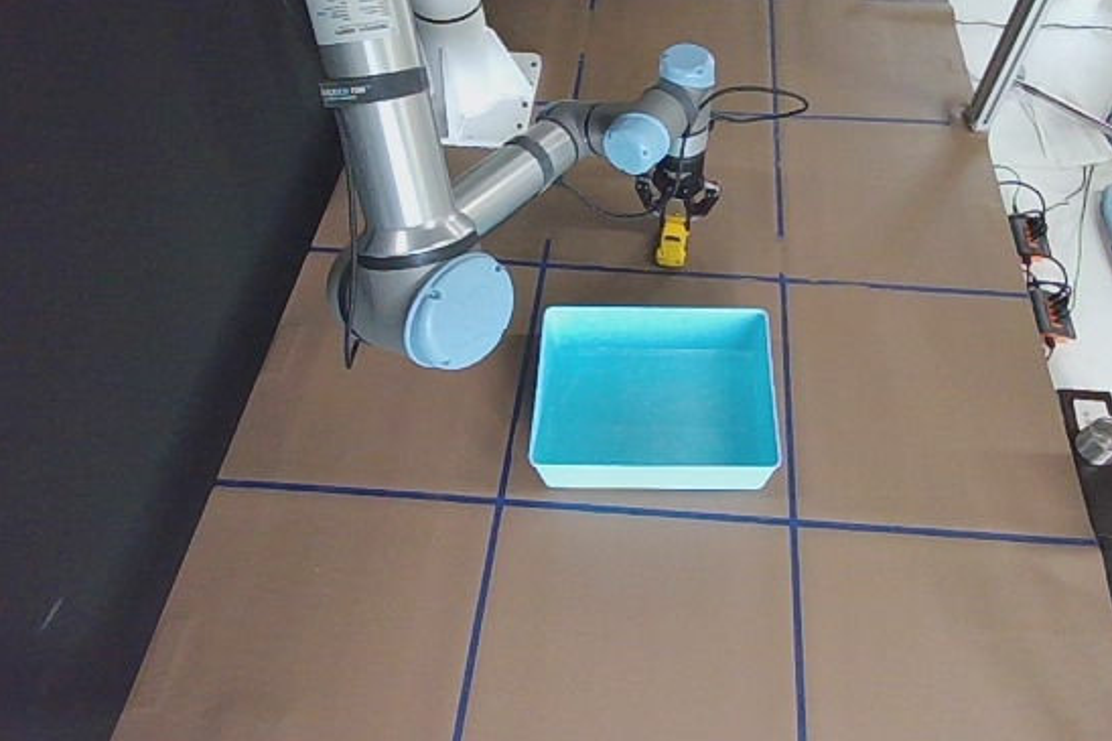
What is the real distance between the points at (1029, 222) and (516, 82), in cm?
100.2
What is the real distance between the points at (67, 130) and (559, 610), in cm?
78.9
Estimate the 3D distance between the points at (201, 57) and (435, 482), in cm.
68.4
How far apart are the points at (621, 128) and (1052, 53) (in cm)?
130.9
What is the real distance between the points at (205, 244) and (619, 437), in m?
0.688
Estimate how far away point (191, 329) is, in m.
1.107
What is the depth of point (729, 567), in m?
0.974
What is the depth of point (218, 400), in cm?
120.2
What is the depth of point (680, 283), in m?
1.232
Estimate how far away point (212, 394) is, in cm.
118.5
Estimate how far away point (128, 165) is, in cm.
93.1
